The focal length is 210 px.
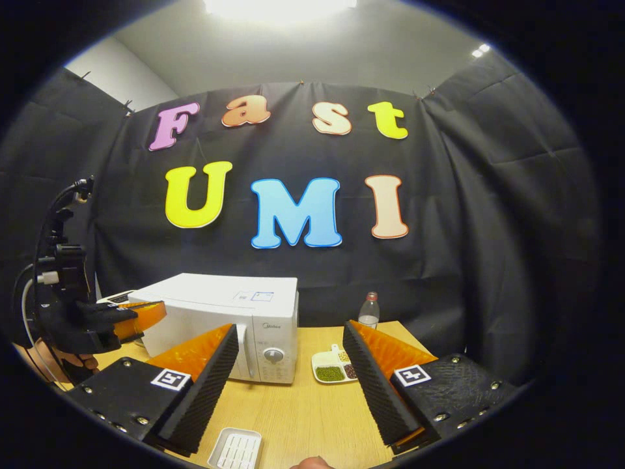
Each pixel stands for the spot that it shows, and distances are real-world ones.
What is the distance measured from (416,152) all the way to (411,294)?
0.698 m

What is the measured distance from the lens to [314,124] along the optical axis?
801mm

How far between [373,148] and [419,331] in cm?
89.7

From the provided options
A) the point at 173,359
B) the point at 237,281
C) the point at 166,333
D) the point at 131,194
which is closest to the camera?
the point at 173,359

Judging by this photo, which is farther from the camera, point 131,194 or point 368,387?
point 131,194

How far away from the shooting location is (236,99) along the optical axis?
0.783 m

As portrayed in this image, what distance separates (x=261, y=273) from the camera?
0.739 meters

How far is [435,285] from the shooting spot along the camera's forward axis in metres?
0.733

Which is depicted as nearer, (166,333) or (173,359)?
(173,359)

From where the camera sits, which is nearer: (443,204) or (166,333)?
(166,333)

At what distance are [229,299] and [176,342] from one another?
0.189m

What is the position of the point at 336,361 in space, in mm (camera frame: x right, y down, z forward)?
(79, 390, 470)

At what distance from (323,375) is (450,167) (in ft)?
3.310

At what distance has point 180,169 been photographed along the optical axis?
0.728m

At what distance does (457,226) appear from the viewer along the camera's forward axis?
720 millimetres

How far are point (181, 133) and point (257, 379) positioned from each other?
1.136 m

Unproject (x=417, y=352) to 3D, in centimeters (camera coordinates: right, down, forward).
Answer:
(6.3, 7.5, 9.1)

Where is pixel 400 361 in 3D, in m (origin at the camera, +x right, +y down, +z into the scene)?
(0.049, 0.075, 0.084)

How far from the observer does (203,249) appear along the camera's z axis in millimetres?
724

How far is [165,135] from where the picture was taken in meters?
0.730

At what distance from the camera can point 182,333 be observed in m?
0.340

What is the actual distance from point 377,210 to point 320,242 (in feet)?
0.870

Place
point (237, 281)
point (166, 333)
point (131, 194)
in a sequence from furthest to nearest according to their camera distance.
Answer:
point (131, 194)
point (237, 281)
point (166, 333)
